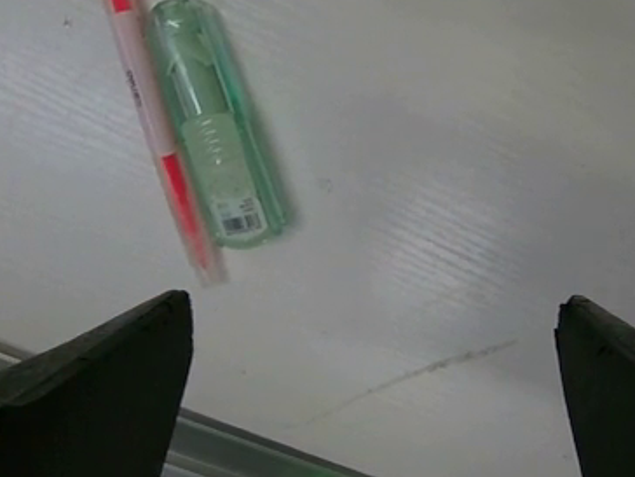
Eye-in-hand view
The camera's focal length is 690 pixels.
Measured from the camera, is the spot at x=440, y=421 farther than the spot at x=157, y=320? True or false? -> true
Depth-wise, how much farther is the spot at x=273, y=402 than the spot at x=239, y=215 in inches? Number only. -> 1.9
Using depth, how far is the spot at x=330, y=128 from the spot at x=609, y=193 in inches? Number only. -> 3.9
How far into the scene is the spot at x=81, y=91, counting from the camera in inches? Number only. -> 9.5
